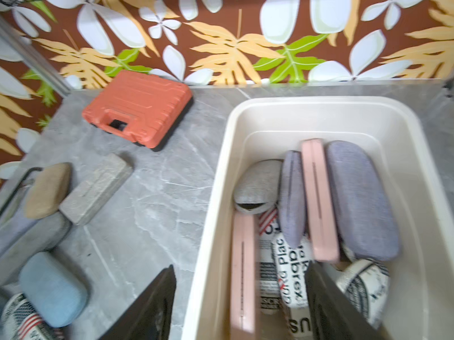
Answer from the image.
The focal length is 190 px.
Relative to where the storage box at x=435, y=308 is, is the pink case at x=321, y=223 farther from the lens or closer to it? Farther.
Which horizontal direction in the frame leads the pink case at x=321, y=223 to the storage box at x=435, y=308? Right.
The pink case at x=321, y=223 narrower than 10 mm? Yes or no? No.
relative to the storage box at x=435, y=308, is the pink case at x=321, y=223 down or up in the photo Up.
